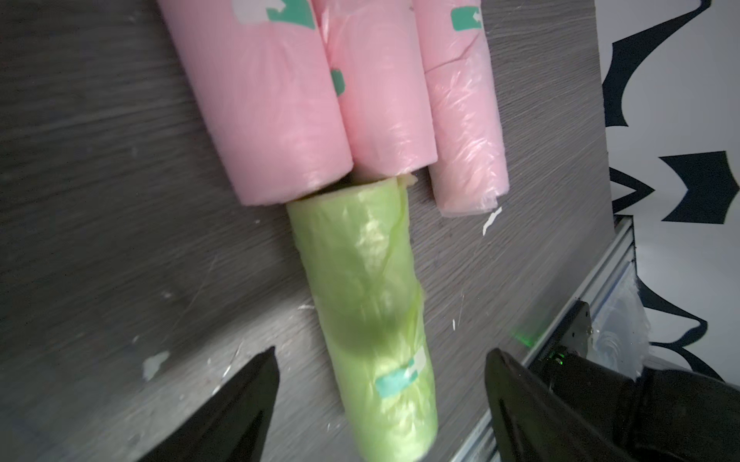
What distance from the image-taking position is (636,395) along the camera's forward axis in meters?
0.22

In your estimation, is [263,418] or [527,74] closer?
[263,418]

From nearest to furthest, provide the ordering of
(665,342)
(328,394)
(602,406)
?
(328,394) → (602,406) → (665,342)

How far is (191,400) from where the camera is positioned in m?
0.12

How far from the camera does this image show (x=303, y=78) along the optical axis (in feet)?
0.29

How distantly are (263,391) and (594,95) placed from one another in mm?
461

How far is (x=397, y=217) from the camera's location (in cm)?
11.5

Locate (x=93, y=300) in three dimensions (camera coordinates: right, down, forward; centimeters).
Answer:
(-10.5, 2.7, 9.6)

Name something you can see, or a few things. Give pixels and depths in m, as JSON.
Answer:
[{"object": "aluminium rail", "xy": [593, 287], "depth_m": 0.365}]

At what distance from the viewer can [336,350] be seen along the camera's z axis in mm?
122

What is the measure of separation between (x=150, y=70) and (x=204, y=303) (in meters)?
0.09

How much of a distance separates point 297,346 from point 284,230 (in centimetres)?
6.0

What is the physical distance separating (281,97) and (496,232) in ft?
0.69

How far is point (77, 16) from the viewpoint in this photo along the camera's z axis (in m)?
0.09

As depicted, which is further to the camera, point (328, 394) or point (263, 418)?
point (328, 394)

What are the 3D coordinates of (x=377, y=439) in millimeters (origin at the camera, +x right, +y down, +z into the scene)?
(1, 98, 124)

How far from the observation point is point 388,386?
0.12m

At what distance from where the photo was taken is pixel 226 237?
0.387 feet
